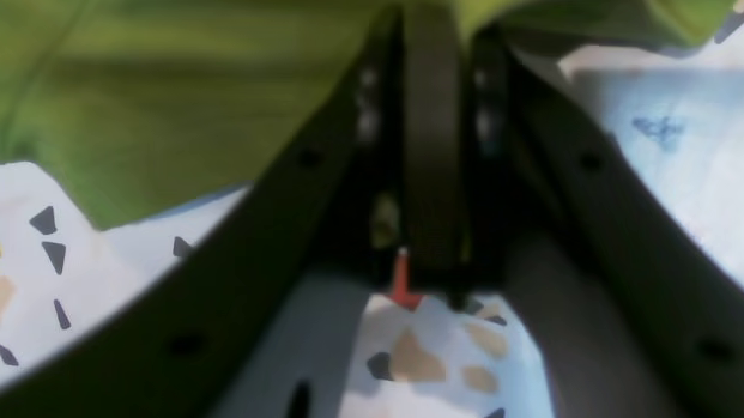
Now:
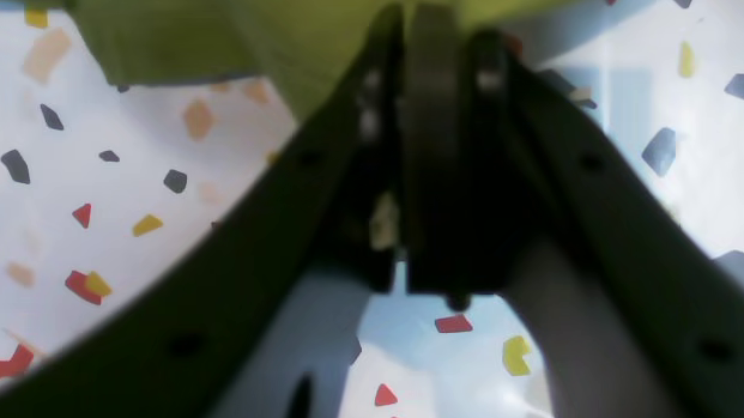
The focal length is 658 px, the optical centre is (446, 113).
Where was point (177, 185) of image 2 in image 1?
hidden
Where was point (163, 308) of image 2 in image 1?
on the gripper
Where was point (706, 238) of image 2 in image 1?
out of view
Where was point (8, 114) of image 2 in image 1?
out of view
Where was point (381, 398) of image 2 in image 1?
out of view
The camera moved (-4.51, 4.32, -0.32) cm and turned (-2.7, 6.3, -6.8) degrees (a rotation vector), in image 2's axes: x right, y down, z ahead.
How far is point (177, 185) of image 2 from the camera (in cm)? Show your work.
Match in image 1: hidden, so can't triangulate
Depth by eye: about 18.0 cm
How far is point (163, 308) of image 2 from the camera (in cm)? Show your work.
Match in image 1: it moves with the camera, so can't triangulate
Depth by eye: about 6.2 cm
